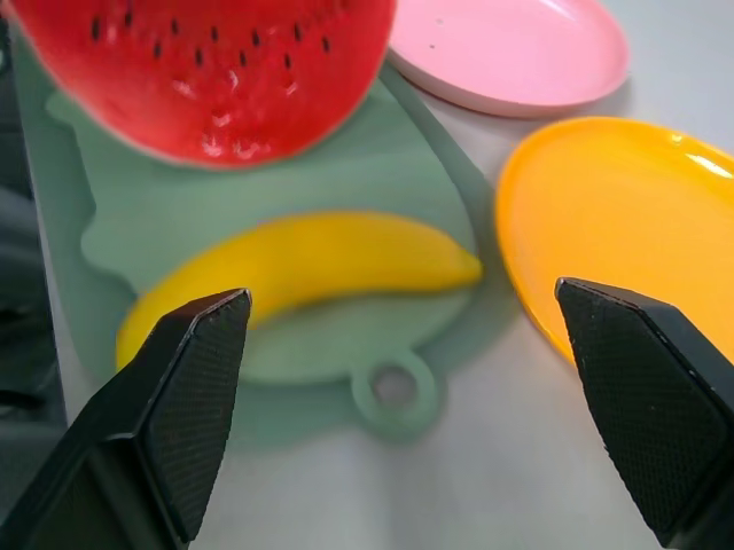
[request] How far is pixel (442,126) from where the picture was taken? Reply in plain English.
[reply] The distance between the lens and pixel (442,126) is 27.6 centimetres.
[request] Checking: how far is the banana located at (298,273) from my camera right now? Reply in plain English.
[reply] The banana located at (298,273) lies at roughly 16.9 centimetres from the camera.
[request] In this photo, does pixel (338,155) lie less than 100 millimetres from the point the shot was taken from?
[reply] no
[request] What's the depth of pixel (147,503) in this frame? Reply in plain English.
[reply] Pixel (147,503) sits 6.0 centimetres from the camera.
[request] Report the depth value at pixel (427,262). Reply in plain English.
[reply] From the viewpoint of this photo, pixel (427,262) is 18.9 centimetres away.
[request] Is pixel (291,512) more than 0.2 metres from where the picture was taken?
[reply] no
